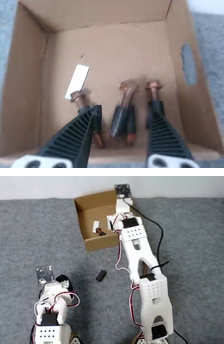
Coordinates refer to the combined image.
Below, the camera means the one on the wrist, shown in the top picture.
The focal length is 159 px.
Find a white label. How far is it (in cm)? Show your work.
Location: (77, 81)
Edge pixels: (70, 100), (83, 65)
Span in pixels = sqrt((83 - 70)^2 + (100 - 65)^2) = 37 px
True span: about 5.1 cm
Distance = focal length * true span / span in pixels = 159 * 5.1 / 37 = 21.9 cm
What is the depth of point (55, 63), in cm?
22.4
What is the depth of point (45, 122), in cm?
20.6
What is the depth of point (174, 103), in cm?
20.3
